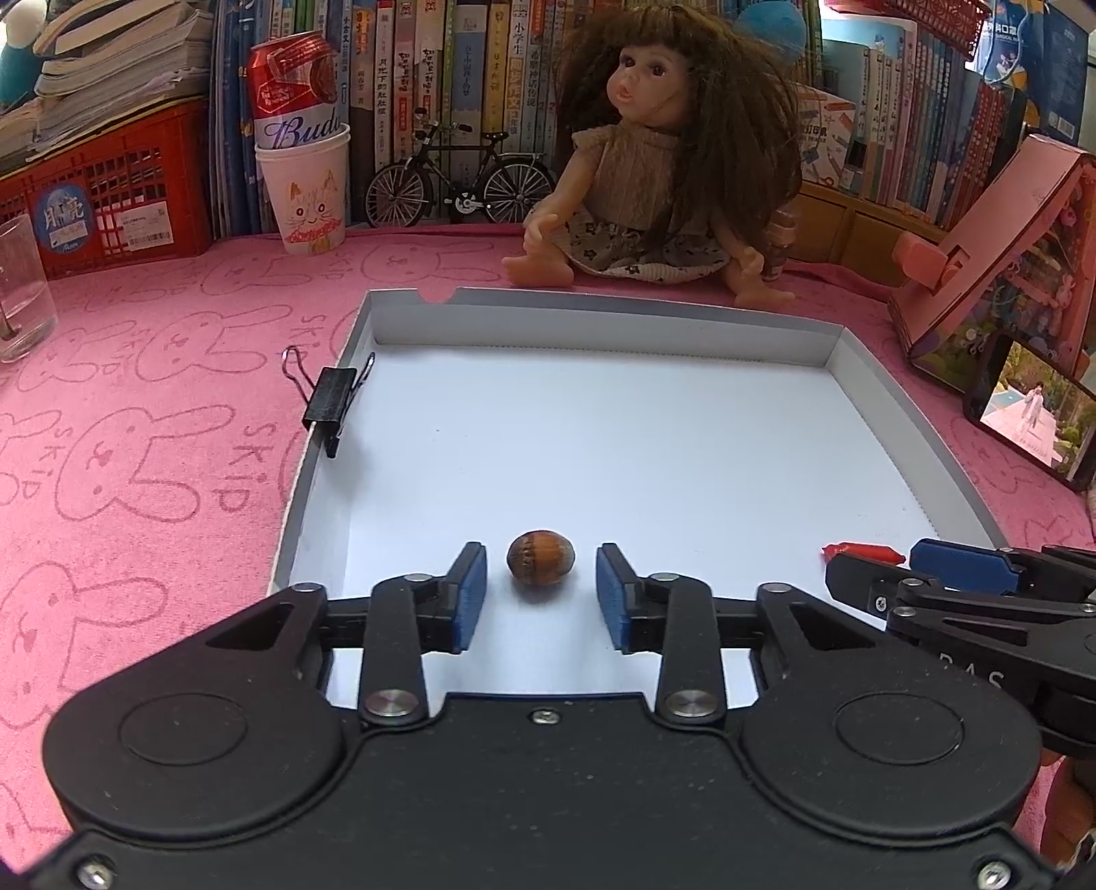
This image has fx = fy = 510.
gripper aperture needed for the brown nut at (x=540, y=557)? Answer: 2.3 centimeters
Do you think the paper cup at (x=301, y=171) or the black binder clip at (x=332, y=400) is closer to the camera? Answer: The black binder clip
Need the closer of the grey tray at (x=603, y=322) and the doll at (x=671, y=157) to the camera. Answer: The grey tray
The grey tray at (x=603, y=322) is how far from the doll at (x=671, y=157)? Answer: 15.4 centimeters
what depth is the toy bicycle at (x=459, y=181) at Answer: 41.2 centimeters
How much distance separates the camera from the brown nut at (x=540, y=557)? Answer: 16.6 centimeters
